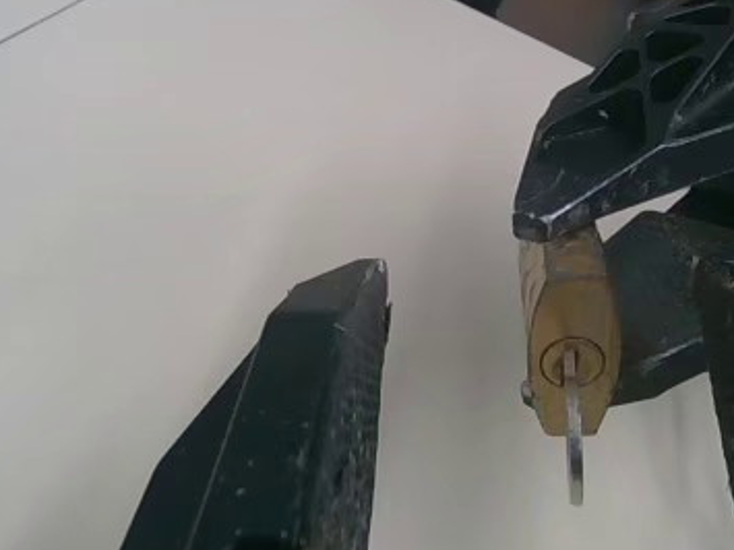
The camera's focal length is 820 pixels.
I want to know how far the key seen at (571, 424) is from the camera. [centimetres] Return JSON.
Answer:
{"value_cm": 10.2}
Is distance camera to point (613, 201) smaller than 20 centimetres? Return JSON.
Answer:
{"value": true}
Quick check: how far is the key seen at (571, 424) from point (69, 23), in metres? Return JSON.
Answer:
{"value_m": 0.339}
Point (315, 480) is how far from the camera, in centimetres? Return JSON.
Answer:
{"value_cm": 6.5}
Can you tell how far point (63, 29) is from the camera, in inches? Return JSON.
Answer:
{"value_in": 14.4}
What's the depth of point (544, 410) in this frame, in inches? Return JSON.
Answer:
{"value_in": 4.0}
